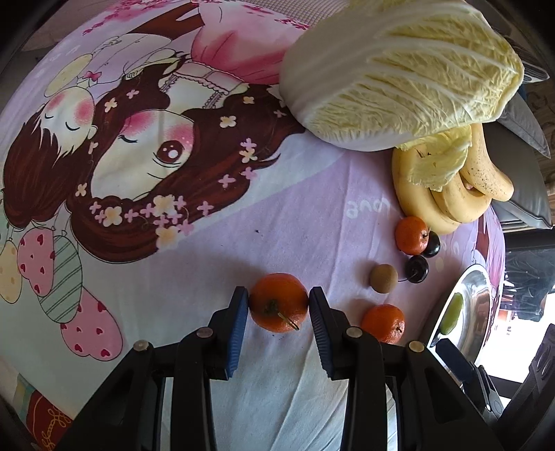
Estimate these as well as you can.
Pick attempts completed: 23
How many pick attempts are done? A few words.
23 pick attempts
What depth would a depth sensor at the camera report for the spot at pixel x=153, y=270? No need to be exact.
12 cm.
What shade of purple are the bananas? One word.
Yellow
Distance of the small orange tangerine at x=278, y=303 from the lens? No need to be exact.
11 cm.
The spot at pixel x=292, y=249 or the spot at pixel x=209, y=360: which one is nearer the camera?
The spot at pixel x=209, y=360.
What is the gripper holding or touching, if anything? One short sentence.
Its fingertips are on either side of a round orange fruit, though it's unclear if they touch it.
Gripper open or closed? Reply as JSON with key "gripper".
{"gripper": "open"}
